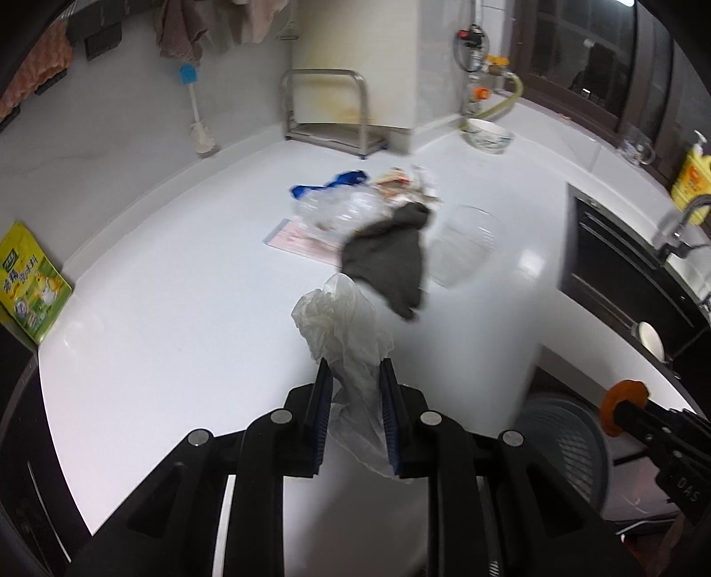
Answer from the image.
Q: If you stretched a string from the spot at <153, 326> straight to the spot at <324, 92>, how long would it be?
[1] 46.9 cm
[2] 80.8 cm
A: 1
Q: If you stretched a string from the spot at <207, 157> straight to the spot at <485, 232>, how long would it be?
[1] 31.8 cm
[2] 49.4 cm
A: 2
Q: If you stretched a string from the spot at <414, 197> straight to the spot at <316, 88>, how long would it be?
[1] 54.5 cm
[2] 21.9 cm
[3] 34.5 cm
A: 3
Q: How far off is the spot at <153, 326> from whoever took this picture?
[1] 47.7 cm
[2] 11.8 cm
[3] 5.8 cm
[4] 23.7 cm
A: 4
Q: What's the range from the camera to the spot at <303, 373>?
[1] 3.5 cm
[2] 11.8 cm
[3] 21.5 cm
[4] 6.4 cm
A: 3
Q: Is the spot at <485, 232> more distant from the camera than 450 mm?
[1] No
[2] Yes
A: 1
